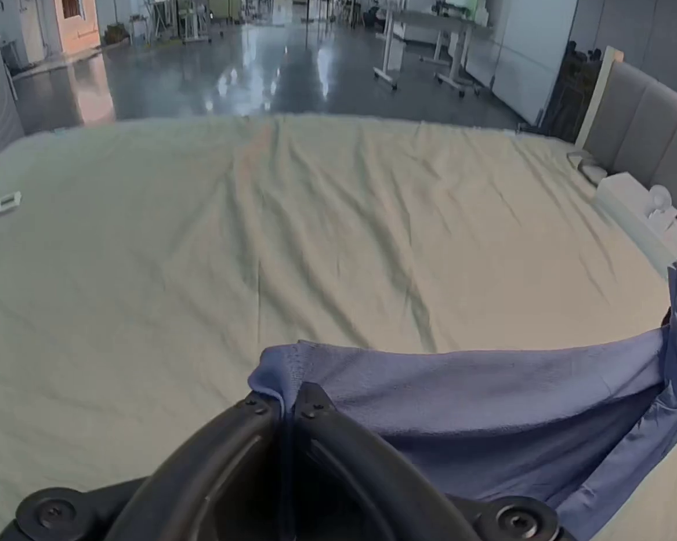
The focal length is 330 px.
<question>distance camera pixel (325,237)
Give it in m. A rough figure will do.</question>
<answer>Pixel (325,237) lies at roughly 0.47 m from the camera.</answer>
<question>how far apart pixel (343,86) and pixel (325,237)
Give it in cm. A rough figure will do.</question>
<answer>Measured point to point, pixel (343,86) and pixel (325,237) are 267 cm apart.</answer>
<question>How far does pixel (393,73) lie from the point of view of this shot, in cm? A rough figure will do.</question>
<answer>The distance between the lens and pixel (393,73) is 307 cm.</answer>
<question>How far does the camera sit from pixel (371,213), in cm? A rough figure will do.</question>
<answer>The distance from the camera to pixel (371,213) is 53 cm.</answer>
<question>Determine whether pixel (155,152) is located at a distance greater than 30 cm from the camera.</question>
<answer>yes</answer>
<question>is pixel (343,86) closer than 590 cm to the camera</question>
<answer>yes</answer>
